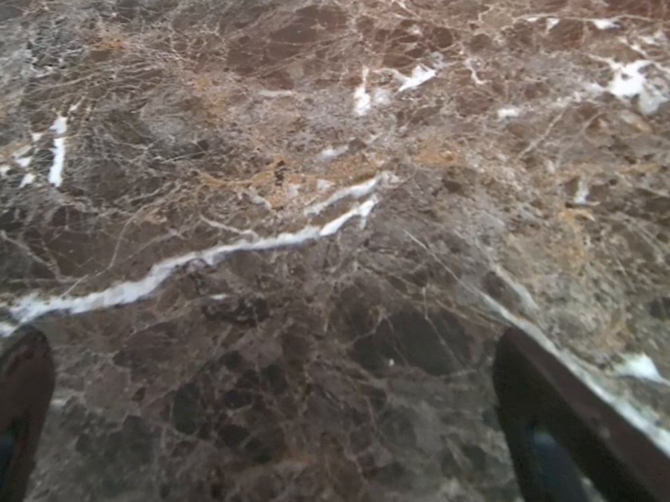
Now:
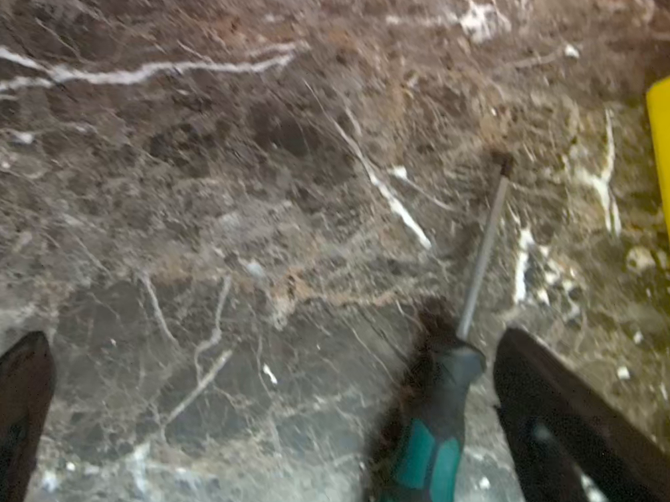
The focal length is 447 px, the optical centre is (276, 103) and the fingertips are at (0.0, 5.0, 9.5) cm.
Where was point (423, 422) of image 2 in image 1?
out of view
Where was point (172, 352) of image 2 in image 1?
out of view
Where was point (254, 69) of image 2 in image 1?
[323, 233]
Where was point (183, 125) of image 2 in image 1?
[227, 356]
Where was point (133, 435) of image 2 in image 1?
out of view
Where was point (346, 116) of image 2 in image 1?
[497, 278]
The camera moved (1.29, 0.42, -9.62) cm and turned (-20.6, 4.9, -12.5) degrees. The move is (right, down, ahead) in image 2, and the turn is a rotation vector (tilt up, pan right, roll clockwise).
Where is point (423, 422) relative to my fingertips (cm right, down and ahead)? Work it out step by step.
Match in image 1: out of view, so can't triangulate
Depth by eye ~ 20.9 cm
Right of the camera ~ 6.9 cm
Down from the camera ~ 14.0 cm
From the fingertips = (right, down, depth) - fingertips = (6.9, 14.0, 20.9) - (0.0, 5.0, 9.5) = (6.9, 9.0, 11.4) cm
Between the fingers? no
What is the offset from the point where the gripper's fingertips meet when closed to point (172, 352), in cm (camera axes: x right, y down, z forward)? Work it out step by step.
Match in image 1: out of view, so can't triangulate
Depth by eye ~ 23.4 cm
Right of the camera ~ -5.4 cm
Down from the camera ~ 12.2 cm
From the fingertips = (right, down, depth) - fingertips = (-5.4, 12.2, 23.4) - (0.0, 5.0, 9.5) = (-5.4, 7.2, 13.9) cm
Between the fingers? no
